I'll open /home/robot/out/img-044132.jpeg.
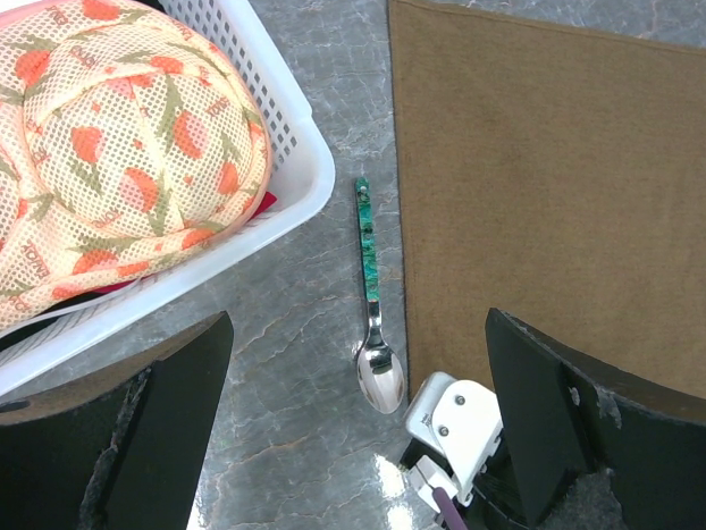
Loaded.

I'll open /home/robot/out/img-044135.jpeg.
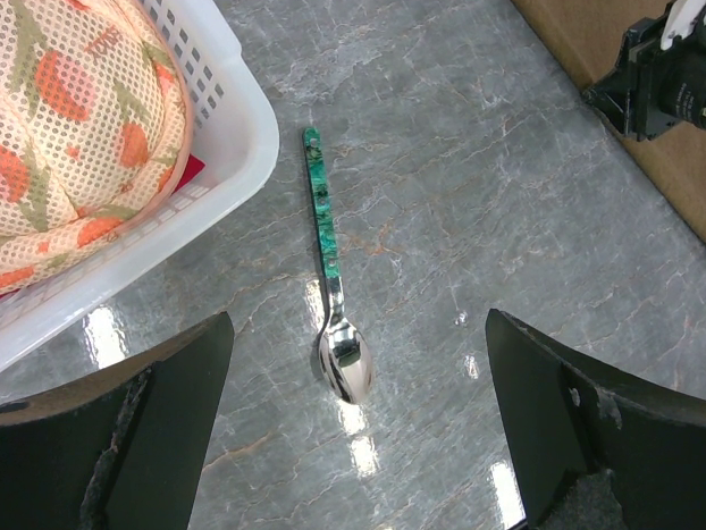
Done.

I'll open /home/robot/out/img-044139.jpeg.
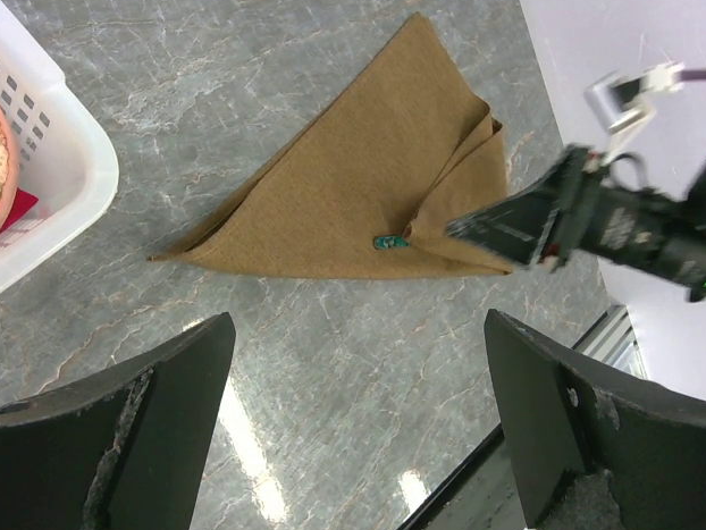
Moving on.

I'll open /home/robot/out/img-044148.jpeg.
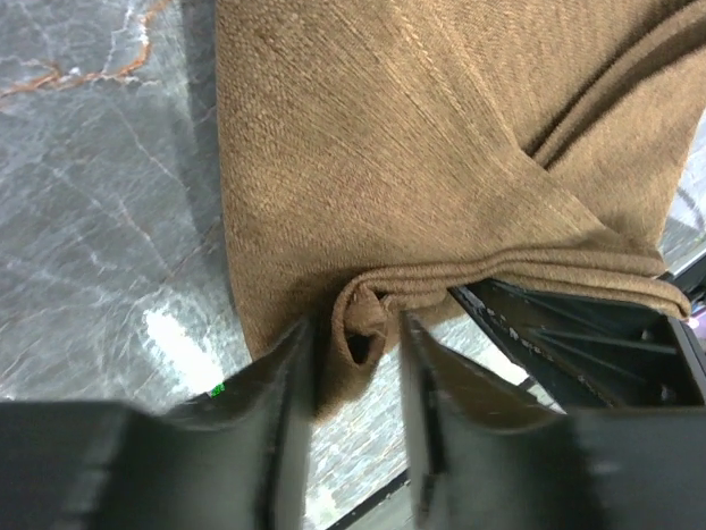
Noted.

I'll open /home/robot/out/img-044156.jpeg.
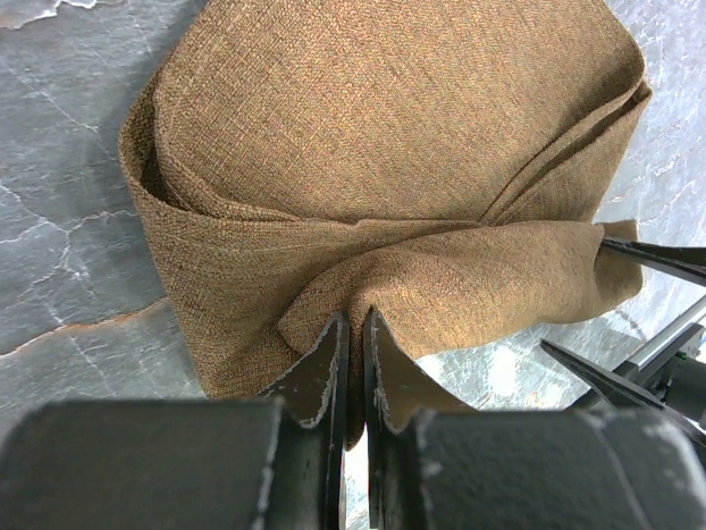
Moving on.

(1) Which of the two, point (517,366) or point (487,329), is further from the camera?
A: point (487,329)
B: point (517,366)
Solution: B: point (517,366)
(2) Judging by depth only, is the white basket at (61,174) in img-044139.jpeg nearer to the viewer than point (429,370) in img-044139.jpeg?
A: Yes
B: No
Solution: A: Yes
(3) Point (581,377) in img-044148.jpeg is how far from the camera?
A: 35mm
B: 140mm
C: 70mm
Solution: B: 140mm
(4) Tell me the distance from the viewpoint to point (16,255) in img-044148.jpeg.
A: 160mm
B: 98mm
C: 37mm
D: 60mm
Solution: B: 98mm
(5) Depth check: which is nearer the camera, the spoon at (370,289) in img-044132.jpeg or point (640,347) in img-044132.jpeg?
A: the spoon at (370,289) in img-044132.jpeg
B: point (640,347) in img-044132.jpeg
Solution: A: the spoon at (370,289) in img-044132.jpeg
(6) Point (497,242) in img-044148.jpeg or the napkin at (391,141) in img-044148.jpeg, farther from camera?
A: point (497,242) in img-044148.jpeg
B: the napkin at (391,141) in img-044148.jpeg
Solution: A: point (497,242) in img-044148.jpeg
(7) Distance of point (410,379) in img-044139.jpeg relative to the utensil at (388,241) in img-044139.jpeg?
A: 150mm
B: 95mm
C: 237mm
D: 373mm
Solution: A: 150mm
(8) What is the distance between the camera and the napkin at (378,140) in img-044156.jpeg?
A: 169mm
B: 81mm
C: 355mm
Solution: A: 169mm
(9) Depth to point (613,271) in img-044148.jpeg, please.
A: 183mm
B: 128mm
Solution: A: 183mm
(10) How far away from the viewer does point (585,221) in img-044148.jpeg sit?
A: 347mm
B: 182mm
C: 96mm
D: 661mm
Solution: B: 182mm
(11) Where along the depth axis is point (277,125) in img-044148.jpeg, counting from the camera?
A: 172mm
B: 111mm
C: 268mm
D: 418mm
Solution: B: 111mm
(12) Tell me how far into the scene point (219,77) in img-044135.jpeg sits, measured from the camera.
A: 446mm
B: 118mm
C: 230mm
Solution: C: 230mm
